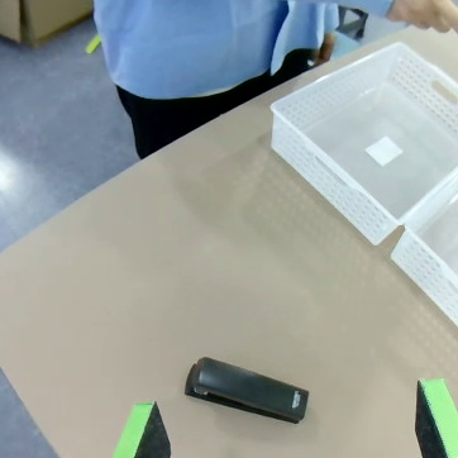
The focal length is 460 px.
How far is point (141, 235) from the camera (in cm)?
51.8
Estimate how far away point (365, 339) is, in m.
0.503
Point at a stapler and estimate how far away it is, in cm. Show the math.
Location: (248, 390)
Opposite edges: (189, 374), (306, 406)
Apparent span = sqrt((306 - 189)^2 + (406 - 374)^2) = 121 px
Real span: about 11.7 cm
Depth = focal length * real span / apparent span = 460 * 11.7 / 121 = 44.5 cm
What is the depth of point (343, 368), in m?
0.486
